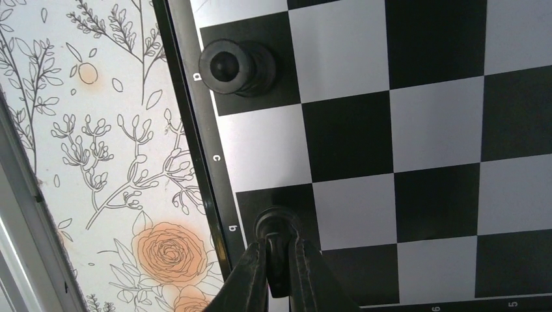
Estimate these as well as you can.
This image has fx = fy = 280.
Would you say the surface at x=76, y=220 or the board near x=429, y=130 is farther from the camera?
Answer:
the surface at x=76, y=220
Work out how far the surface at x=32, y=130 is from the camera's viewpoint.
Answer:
about 13.3cm
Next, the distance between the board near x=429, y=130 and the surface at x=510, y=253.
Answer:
about 6.4cm
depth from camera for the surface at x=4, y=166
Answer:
about 13.9cm
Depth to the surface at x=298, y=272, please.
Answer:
about 7.2cm
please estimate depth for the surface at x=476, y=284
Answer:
about 11.9cm
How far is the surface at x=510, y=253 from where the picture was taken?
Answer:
about 11.3cm
